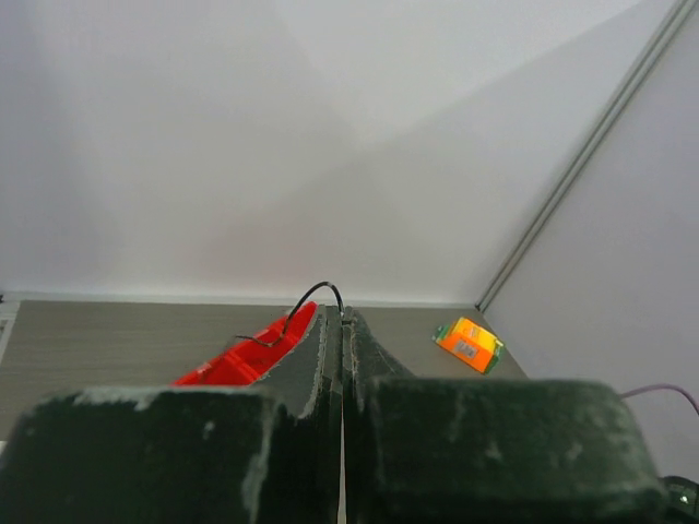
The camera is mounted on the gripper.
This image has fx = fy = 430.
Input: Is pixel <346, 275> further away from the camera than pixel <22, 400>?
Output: yes
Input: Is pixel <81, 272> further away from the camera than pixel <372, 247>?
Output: no
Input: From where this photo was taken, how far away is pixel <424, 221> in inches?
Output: 40.4 inches
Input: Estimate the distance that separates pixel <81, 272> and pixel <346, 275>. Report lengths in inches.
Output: 22.1 inches
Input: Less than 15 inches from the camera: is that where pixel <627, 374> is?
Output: no
